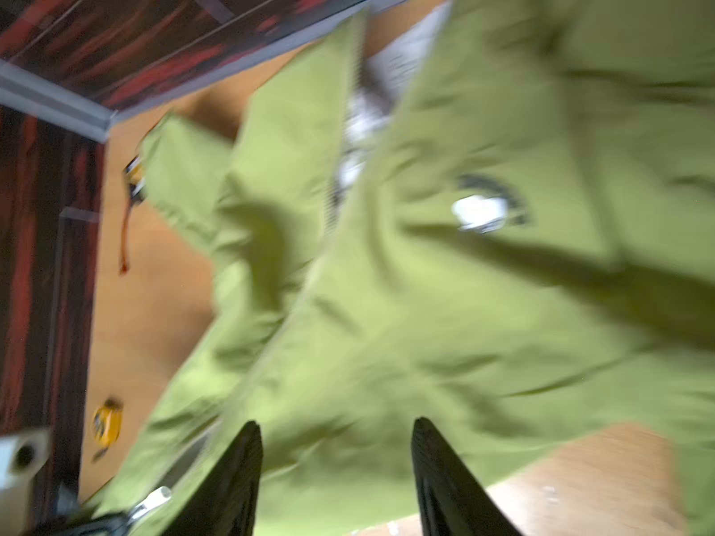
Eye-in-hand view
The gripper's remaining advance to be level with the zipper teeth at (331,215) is 228 mm.
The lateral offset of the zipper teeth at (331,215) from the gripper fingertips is 3 mm to the right.
